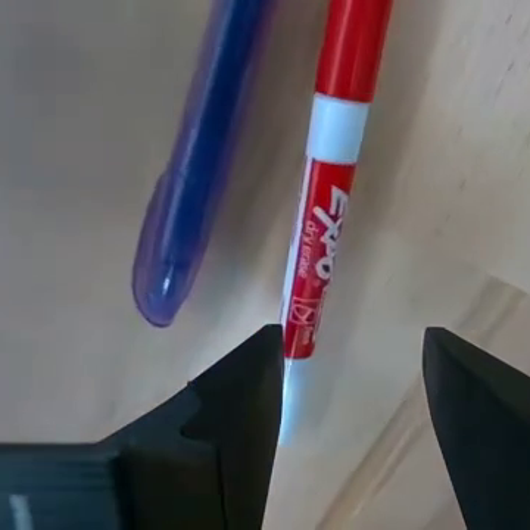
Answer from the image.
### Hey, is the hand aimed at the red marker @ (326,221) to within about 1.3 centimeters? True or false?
false

